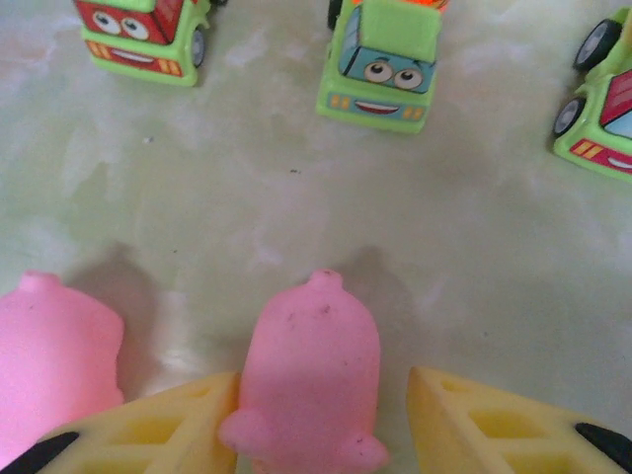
1. How far away does the point at (565,113) sit from the point where this was shot? Use m.
roughly 0.106 m
2. Depth ordering question: the point at (394,187) in front of the point at (319,280) relative to the camera? Return a boolean.
false
3. How far apart are the point at (406,370) and the point at (319,280) in real space, point to point? Use m.
roughly 0.037 m
4. I want to know how far the point at (406,370) is from the camera. Use m.
roughly 0.100 m
